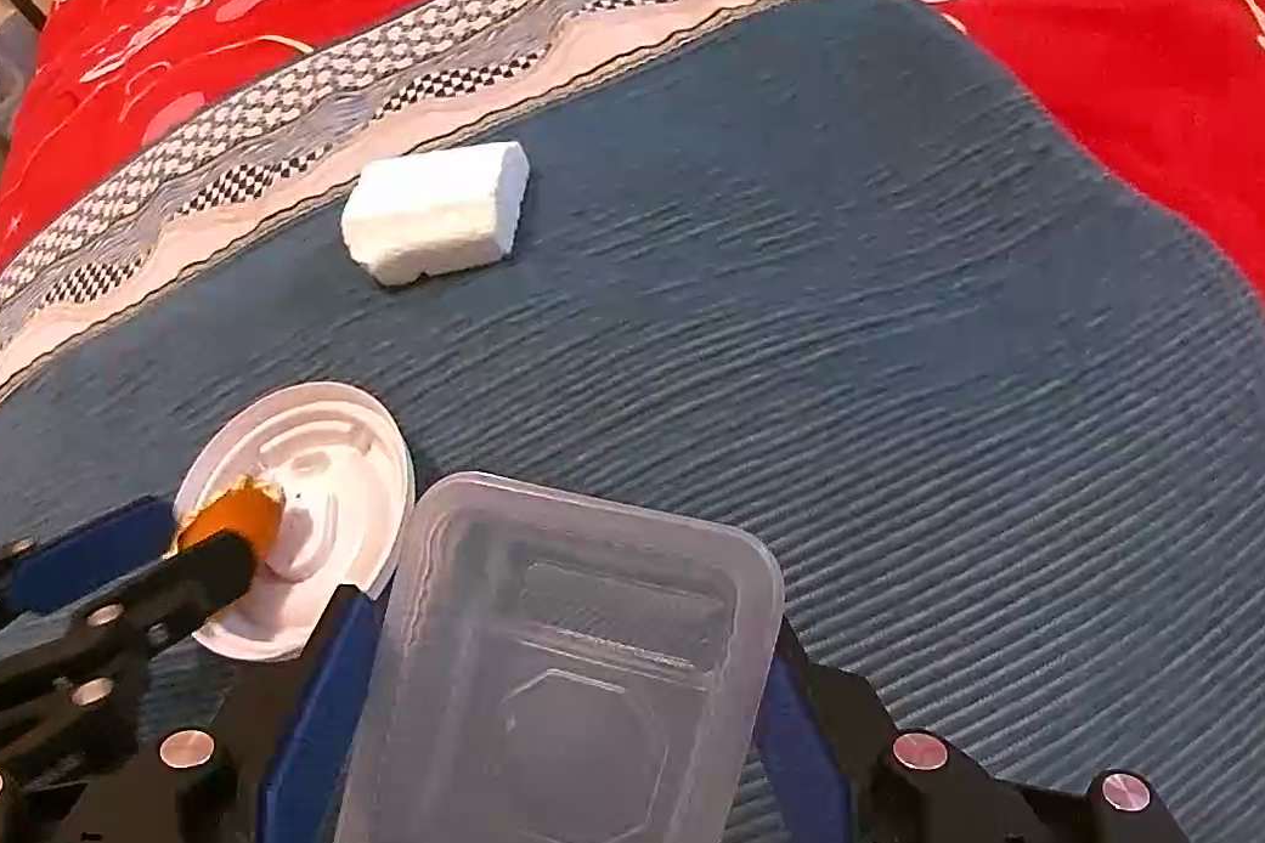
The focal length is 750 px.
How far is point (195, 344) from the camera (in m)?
0.31
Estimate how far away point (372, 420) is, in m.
0.23
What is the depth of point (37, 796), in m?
0.07
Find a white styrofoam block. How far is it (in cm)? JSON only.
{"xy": [441, 210], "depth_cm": 26.2}
